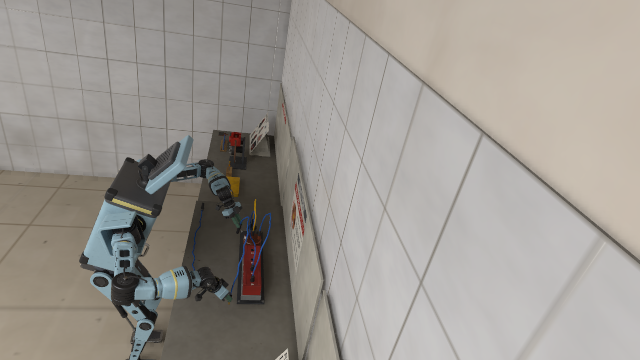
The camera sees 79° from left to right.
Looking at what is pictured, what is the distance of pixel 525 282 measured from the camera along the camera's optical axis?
0.493 m

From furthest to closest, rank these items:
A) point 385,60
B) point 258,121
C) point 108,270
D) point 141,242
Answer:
point 258,121 > point 108,270 > point 141,242 > point 385,60

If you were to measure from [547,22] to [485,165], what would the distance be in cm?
20.5

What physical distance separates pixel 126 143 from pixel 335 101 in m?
3.185

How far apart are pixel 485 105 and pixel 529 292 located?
28.6 cm

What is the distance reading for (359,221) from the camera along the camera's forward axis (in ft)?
3.811

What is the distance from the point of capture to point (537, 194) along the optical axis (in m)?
0.484

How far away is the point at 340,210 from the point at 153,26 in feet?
9.871

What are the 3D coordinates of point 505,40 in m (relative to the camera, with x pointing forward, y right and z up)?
(0.576, 0.274, 0.206)

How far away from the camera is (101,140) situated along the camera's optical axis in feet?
12.984

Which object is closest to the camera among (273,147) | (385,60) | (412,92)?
(412,92)

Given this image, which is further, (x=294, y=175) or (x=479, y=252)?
(x=294, y=175)

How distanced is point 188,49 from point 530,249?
12.160 ft

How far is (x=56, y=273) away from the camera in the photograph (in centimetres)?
298.0

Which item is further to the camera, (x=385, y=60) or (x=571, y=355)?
(x=385, y=60)

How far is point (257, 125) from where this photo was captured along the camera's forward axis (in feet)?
12.751

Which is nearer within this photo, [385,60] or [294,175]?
[385,60]

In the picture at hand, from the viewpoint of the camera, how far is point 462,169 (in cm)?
65.0

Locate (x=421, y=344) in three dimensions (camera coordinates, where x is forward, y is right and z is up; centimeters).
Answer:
(74.2, 19.3, -31.3)

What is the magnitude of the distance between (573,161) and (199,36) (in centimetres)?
367.0

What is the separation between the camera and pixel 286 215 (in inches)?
102.58

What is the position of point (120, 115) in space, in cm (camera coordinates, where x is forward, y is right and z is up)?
(385.4, -197.0, 63.7)

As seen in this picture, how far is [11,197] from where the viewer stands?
3635 millimetres
